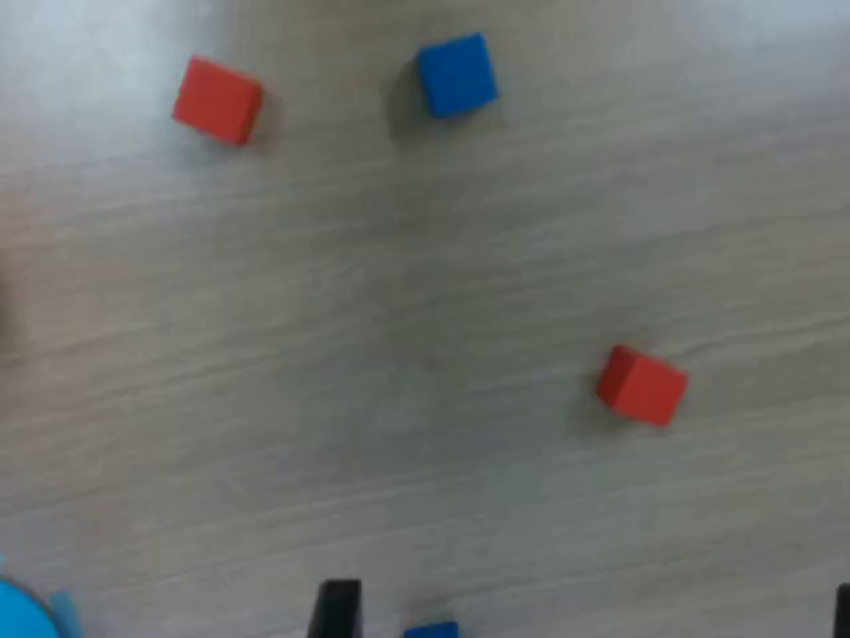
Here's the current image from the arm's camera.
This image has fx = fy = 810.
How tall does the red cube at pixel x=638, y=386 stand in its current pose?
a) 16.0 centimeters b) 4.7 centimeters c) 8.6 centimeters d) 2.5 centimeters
d)
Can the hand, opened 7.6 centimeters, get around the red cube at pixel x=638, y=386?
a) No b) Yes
b)
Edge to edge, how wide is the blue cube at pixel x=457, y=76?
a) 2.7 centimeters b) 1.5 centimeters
a)
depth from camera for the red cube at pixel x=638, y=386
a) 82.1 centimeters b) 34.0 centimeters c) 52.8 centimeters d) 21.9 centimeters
b)
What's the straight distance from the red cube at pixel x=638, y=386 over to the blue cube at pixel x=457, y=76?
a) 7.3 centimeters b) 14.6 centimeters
b)
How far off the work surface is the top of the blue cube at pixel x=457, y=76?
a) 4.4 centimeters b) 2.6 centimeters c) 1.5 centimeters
b)
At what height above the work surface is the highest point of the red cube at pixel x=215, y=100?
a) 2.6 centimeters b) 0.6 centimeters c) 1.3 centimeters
a)
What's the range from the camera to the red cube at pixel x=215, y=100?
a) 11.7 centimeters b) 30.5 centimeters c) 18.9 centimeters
b)
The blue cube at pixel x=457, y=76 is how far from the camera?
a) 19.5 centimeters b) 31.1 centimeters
b)
